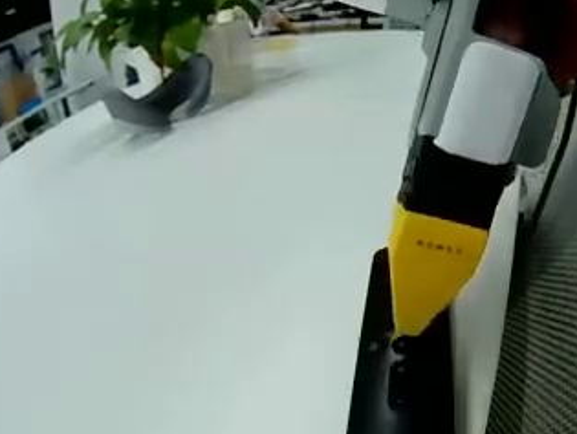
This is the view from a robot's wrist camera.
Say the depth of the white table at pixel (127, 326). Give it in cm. 20.3 centimeters
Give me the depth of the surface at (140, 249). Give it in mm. 269 millimeters
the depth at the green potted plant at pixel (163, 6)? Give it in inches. 20.1 inches
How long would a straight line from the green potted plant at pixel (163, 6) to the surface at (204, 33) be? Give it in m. 0.084 meters
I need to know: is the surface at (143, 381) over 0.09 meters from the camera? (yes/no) Yes
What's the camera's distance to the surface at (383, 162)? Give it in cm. 30.9 centimeters
